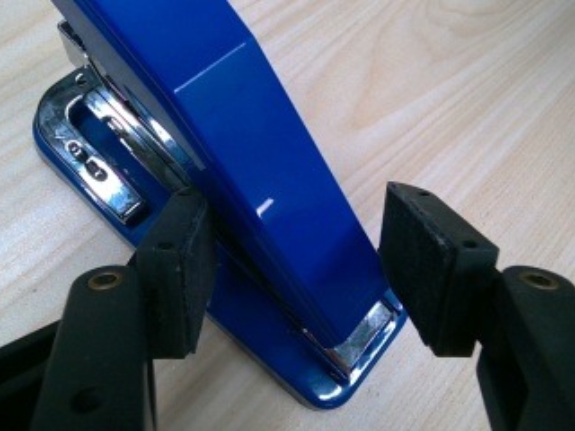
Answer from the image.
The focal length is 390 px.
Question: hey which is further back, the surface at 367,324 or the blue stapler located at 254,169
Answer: the surface at 367,324

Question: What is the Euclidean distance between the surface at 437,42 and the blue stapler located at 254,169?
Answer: 5.8 inches

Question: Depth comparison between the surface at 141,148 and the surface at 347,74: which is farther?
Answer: the surface at 347,74

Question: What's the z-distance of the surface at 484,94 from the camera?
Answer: 7.1 inches

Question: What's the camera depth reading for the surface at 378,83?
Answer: 6.6 inches

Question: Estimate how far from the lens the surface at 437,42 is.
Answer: 7.2 inches

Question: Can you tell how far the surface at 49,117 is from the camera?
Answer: 4.2 inches

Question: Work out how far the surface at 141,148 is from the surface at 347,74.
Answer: 3.8 inches

